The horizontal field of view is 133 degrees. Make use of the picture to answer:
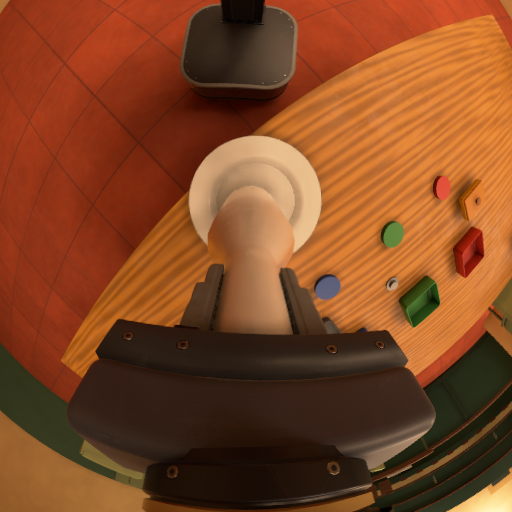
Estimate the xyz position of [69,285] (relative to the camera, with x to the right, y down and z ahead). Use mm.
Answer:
(-1460, 231, 1275)

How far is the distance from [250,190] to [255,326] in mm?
230

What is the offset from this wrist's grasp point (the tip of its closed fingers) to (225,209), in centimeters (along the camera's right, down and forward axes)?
(-2.6, -6.0, 4.2)

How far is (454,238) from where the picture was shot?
0.418 meters

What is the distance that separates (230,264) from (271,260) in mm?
29

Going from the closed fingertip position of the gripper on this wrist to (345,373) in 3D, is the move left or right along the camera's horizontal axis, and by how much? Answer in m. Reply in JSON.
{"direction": "right", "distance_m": 0.032}

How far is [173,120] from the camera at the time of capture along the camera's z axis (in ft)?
3.032

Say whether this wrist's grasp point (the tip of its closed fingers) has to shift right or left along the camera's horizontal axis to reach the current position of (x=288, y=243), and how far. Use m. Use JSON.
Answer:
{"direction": "right", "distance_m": 0.034}

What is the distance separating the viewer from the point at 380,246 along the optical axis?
41.3 cm

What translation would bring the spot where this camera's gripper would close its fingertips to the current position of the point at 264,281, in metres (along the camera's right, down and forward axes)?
(0.008, -0.002, -0.045)

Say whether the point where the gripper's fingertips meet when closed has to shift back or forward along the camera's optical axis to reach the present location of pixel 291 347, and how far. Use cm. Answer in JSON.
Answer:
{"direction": "back", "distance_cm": 9.4}

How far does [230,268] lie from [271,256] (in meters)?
0.036

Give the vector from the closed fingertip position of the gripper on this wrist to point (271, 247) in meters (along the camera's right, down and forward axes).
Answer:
(0.016, -0.023, 0.014)

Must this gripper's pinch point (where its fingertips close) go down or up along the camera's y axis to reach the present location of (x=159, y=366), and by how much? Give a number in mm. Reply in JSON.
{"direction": "down", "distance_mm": 17}

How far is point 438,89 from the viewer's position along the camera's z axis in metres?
0.264

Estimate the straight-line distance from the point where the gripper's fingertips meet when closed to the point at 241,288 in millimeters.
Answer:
53

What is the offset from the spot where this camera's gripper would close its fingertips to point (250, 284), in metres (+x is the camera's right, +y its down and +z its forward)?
(0.001, -0.001, -0.050)

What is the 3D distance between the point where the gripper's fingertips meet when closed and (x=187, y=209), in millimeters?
250

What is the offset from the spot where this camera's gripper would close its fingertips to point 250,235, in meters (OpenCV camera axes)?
(-0.001, -0.032, 0.013)

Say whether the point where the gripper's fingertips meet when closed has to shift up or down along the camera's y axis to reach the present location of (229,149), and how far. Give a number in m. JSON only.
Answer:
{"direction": "up", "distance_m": 0.180}
